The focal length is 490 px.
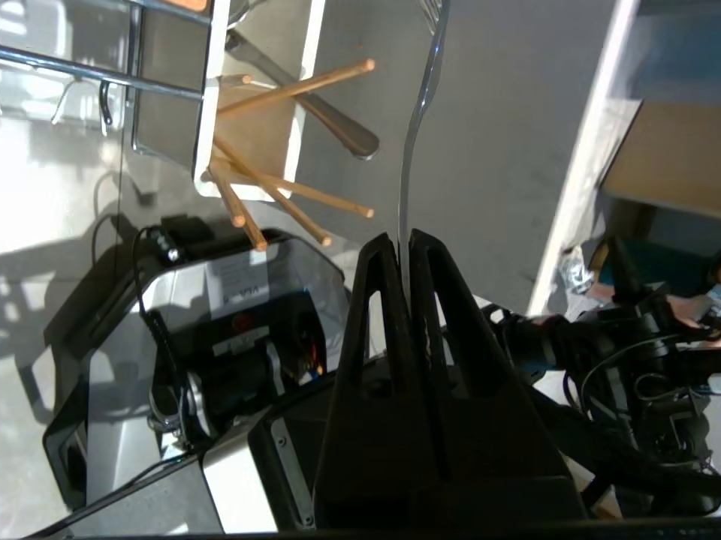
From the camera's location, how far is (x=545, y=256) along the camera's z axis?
0.267 m

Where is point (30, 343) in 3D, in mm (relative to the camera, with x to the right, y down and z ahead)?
(-565, 126, 827)

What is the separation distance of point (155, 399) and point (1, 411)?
345 mm

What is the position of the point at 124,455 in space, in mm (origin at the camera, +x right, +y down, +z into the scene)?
(-350, 274, 714)

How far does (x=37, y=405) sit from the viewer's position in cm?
86.2

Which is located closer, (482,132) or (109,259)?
(482,132)

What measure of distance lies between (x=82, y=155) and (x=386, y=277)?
2.746 feet

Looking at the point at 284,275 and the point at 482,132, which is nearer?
the point at 482,132

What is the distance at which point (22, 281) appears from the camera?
0.793 m

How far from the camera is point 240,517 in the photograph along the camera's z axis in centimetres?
48.7

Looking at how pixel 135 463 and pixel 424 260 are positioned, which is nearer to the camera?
pixel 424 260

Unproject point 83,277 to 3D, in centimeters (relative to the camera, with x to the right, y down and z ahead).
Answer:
(-48.0, 1.3, 84.2)

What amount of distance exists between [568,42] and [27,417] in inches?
39.49

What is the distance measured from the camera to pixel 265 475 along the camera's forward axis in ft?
1.678

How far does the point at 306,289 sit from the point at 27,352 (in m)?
0.492

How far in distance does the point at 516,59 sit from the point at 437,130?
63mm

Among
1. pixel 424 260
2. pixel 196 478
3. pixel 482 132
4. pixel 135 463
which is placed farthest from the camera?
pixel 135 463

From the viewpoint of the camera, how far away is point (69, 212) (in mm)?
801

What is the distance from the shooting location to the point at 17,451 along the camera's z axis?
0.867m

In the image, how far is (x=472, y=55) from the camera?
0.981 ft

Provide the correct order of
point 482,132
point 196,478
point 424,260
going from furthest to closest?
point 196,478, point 482,132, point 424,260

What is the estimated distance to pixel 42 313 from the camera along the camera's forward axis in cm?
82.5

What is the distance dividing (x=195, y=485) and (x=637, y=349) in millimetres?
511
